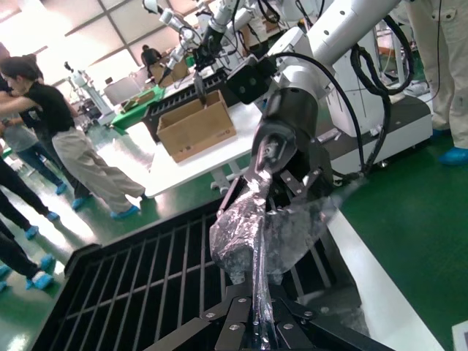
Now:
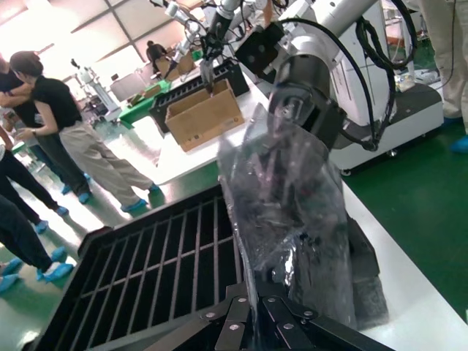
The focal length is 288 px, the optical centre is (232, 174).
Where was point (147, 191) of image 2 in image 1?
[139, 198]
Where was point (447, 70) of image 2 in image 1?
[436, 84]
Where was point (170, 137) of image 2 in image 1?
[162, 147]
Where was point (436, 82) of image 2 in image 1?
[425, 93]
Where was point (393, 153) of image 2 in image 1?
[383, 164]
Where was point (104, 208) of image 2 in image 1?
[96, 216]
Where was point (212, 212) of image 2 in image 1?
[200, 232]
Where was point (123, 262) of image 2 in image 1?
[110, 282]
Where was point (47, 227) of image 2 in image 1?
[37, 233]
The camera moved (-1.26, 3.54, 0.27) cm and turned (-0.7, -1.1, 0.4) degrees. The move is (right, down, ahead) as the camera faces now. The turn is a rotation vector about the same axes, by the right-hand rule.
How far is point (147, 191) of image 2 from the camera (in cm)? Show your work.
Match in image 1: (139, 198)
Lens distortion: small
Without the rotation = (139, 198) rotated by (0.7, 1.1, -0.4) degrees = (145, 195)
Parallax in y = 195 − 191 = 4 px, too small to triangulate
Estimated depth ≈ 296.7 cm
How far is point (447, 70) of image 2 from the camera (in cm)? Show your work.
Match in image 1: (436, 84)
Lens distortion: small
Without the rotation = (436, 84) rotated by (0.7, 1.1, -0.4) degrees = (445, 77)
Parallax in y = 77 − 70 = 7 px, too small to triangulate
Estimated depth ≈ 157.3 cm
